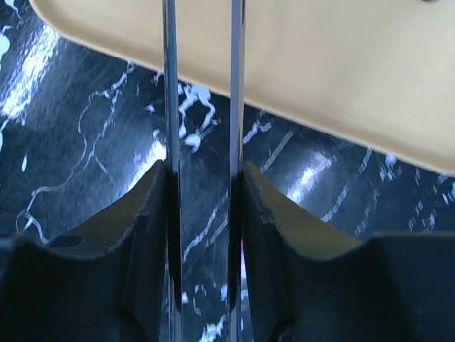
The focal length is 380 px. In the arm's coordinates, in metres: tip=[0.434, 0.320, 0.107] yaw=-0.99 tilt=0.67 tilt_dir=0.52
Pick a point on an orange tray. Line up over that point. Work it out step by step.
Orange tray: at (302, 37)
Where the gripper would land: (198, 121)
Error right in the image ≈ 0.062 m
Error up in the image ≈ 0.051 m
Image right, in the arm's axes = (cos(yaw), sin(yaw)) = (cos(-0.99), sin(-0.99)) = (0.549, -0.836)
Image up, in the arm's axes = (-sin(yaw), cos(yaw)) = (0.836, 0.549)
Move = error right × image right + error up × image up = 0.062 × (0.549, -0.836) + 0.051 × (0.836, 0.549) = (0.077, -0.024) m
New position = tip + move = (0.434, 0.320) + (0.077, -0.024) = (0.511, 0.296) m
Length of the move = √(0.077² + (-0.024)²) = 0.081 m
Lined up to begin with (within 0.02 m)? 0.081 ≥ 0.02, so no
